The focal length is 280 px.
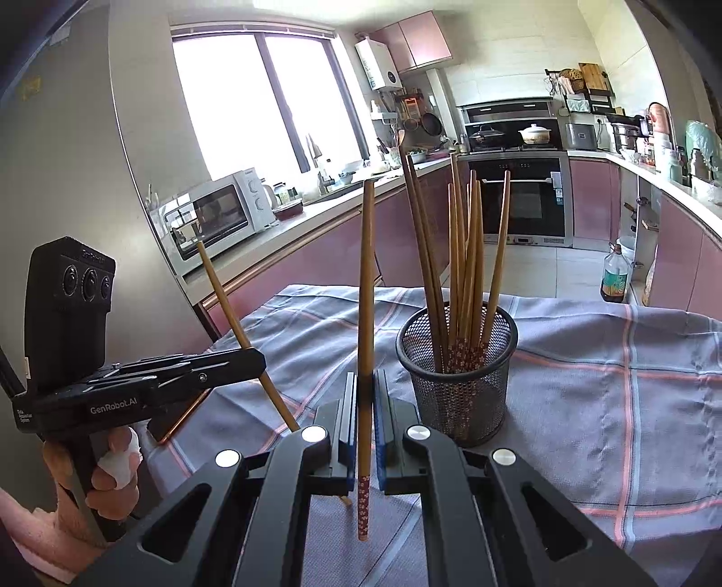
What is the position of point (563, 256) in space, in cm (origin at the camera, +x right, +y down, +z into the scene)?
(151.5, -42.4, 165.4)

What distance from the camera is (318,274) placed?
0.922m

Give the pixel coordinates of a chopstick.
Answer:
[224,299]

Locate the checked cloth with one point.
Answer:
(609, 384)

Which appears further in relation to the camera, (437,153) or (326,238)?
(437,153)

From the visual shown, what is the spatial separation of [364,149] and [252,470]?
2425mm

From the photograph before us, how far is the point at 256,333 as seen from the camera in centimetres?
45.9

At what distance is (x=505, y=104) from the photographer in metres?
1.648

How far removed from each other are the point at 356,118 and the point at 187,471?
244.8 centimetres

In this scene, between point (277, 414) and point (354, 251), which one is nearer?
point (277, 414)

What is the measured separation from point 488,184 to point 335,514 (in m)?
2.274

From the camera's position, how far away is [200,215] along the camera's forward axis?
0.757 meters

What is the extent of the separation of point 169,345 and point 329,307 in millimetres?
373

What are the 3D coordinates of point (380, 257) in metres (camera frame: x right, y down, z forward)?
(0.077, -0.243, 1.198)

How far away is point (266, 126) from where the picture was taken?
4.387ft

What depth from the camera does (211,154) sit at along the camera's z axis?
1.105m

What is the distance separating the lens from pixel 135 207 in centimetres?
39.0

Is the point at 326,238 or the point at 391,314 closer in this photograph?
the point at 391,314

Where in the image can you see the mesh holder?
[456, 384]

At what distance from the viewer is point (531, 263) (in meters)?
1.716
